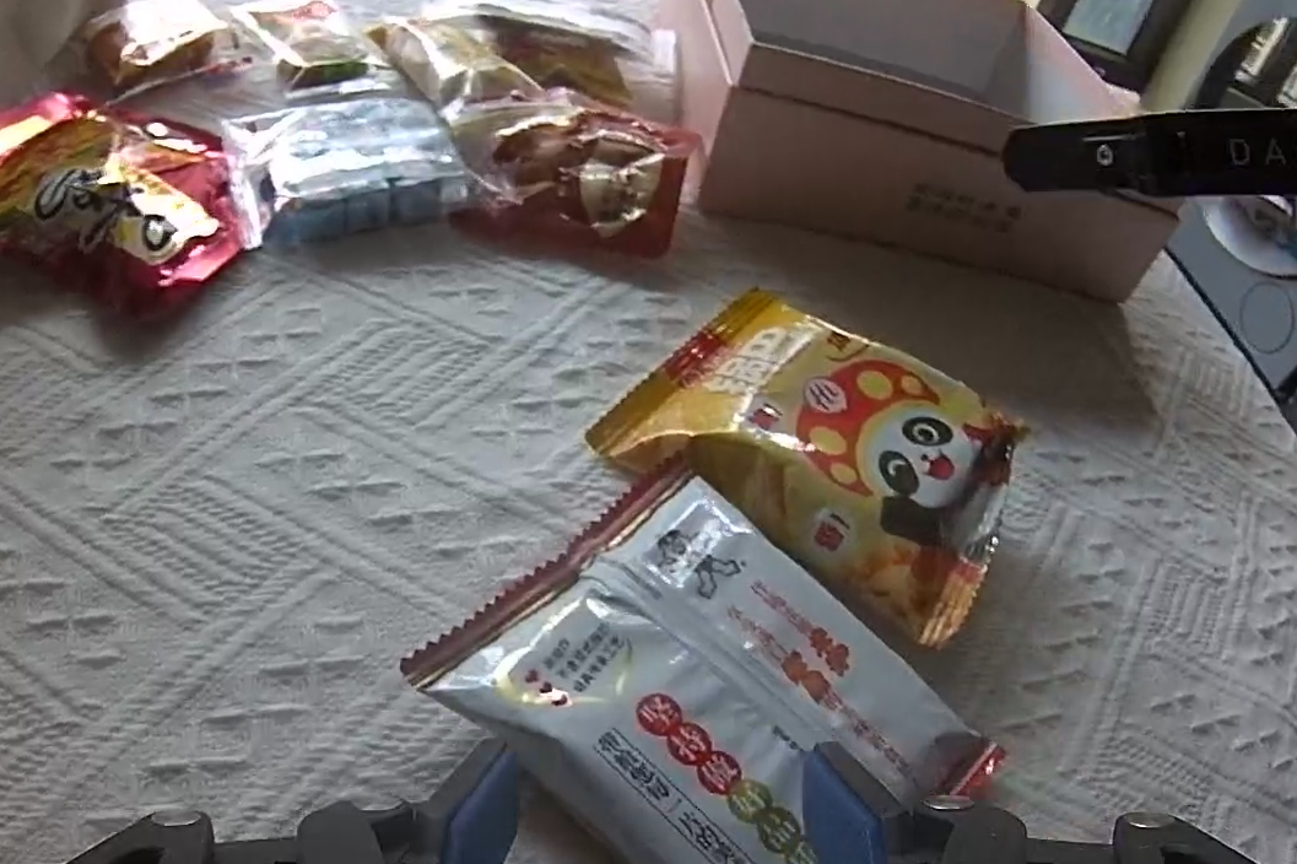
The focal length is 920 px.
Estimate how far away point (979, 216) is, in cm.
31.3
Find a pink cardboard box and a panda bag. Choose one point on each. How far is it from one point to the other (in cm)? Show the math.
Pink cardboard box: at (855, 87), depth: about 27.2 cm
Panda bag: at (870, 464), depth: about 21.8 cm
Gap across the image: about 13.1 cm
Depth gap = 27.2 - 21.8 = 5.4 cm
Straight-line distance = sqrt(gap across the image^2 + depth gap^2) = sqrt(13.1^2 + 5.4^2) = 14.2 cm
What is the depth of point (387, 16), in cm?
35.9
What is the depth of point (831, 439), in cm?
22.1
